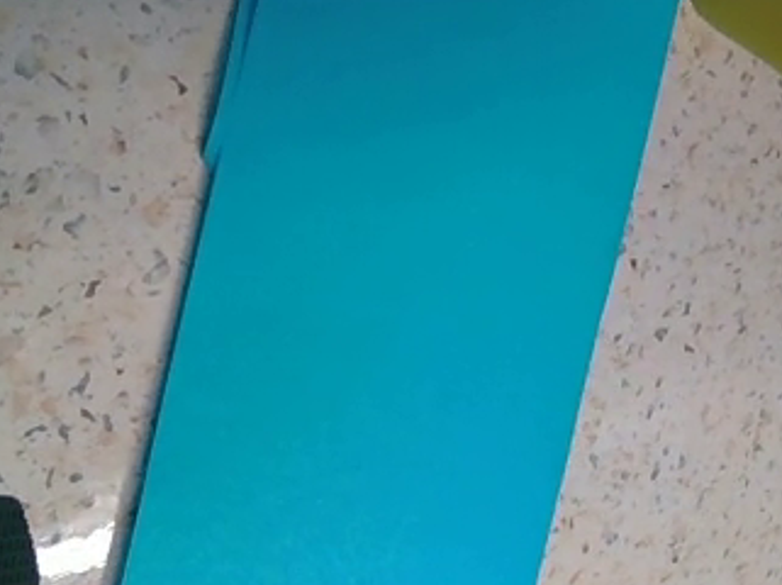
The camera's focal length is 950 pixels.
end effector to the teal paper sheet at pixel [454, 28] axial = 9.8 centimeters
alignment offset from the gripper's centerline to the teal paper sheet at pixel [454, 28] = right: 0.3 centimeters, up: 2.2 centimeters
